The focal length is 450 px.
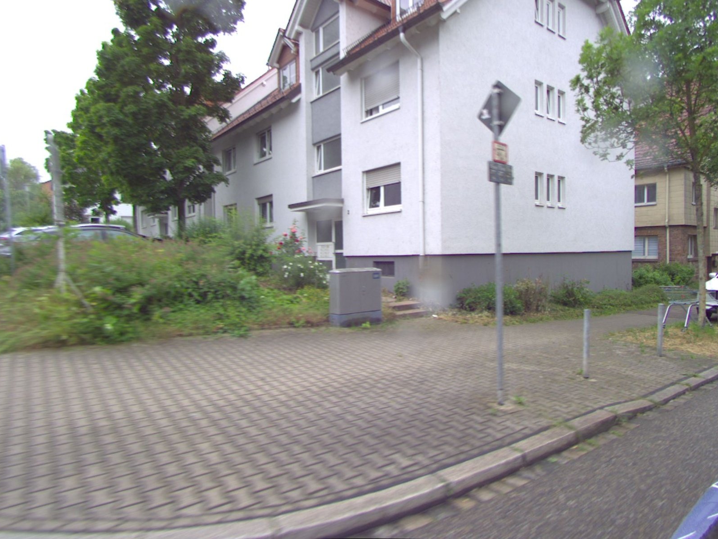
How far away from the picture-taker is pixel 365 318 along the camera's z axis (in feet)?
29.6

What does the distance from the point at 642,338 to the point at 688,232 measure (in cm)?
1761

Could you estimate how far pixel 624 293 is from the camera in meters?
15.3

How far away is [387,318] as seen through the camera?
9.71 m

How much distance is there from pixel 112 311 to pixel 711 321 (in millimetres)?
12843

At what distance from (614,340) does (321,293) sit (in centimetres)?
593

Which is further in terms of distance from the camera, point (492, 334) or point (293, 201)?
point (293, 201)

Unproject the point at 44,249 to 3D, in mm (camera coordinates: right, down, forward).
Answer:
(-6562, -402, 9438)

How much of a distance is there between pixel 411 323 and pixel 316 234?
7578mm

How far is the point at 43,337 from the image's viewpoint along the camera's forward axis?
20.2ft

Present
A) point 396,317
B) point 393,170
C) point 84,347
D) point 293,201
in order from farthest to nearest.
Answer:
point 293,201, point 393,170, point 396,317, point 84,347

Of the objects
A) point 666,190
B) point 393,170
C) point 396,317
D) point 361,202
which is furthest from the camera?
point 666,190

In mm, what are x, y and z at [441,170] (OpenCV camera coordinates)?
(2034, -2328, 10872)

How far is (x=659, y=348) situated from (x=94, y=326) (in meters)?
9.12

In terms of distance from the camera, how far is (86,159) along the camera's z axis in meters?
23.2

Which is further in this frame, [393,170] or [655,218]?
[655,218]

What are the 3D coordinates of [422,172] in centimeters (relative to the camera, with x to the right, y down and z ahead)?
(162, -237, 1125)

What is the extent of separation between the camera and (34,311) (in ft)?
21.1

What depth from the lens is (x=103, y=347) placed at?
246 inches

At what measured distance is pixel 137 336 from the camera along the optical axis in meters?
6.82

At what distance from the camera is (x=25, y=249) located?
31.0 feet

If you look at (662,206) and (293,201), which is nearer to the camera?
(293,201)

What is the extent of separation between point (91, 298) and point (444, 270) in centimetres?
754
